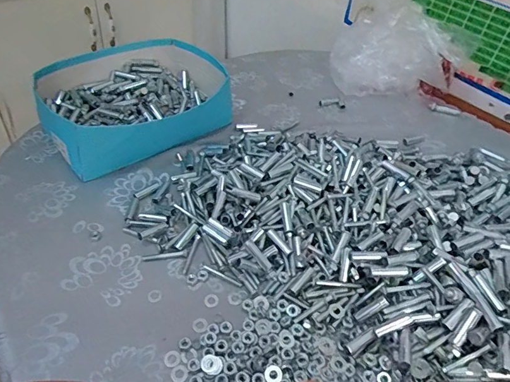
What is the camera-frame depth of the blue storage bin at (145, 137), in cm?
68.3
